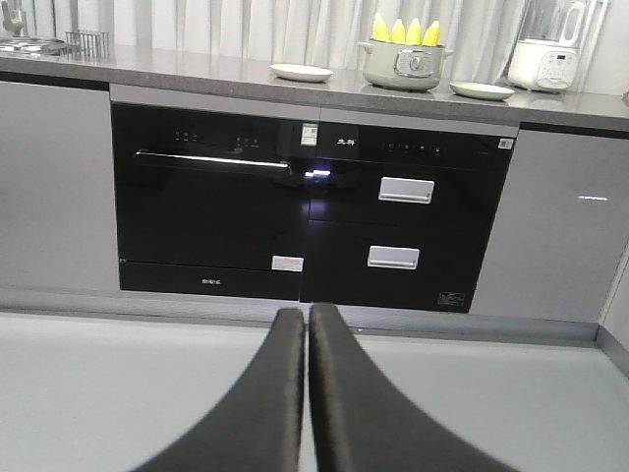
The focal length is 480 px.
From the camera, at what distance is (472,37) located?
1931 millimetres

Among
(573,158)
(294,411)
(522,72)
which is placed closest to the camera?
(294,411)

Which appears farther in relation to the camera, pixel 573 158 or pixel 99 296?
pixel 99 296

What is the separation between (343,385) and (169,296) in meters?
1.62

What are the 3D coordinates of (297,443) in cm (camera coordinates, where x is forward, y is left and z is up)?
(7.0, 0.1, -3.3)

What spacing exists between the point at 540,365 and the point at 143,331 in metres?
1.30

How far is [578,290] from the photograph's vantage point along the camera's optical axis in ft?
5.46

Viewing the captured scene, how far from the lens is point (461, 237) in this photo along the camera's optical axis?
5.147ft

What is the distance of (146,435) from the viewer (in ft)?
3.96

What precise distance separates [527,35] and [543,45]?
14.6 centimetres

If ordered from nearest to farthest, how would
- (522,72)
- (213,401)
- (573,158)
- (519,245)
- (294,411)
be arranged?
(294,411) → (213,401) → (573,158) → (519,245) → (522,72)

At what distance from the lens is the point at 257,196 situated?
1.48 m

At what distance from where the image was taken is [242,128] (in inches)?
55.15

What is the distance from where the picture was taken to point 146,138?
1.40 m

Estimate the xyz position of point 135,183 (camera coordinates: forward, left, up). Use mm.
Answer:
(1446, 499, 98)

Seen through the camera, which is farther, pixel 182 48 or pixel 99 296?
pixel 182 48

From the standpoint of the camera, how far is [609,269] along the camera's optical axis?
5.366ft

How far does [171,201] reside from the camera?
4.836 ft

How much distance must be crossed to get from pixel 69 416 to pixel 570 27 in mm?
2015

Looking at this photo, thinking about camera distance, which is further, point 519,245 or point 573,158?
point 519,245

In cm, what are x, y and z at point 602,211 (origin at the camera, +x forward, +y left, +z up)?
(154.6, -93.7, 1.5)

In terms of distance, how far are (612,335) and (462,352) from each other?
0.52 metres

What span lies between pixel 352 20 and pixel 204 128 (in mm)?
834
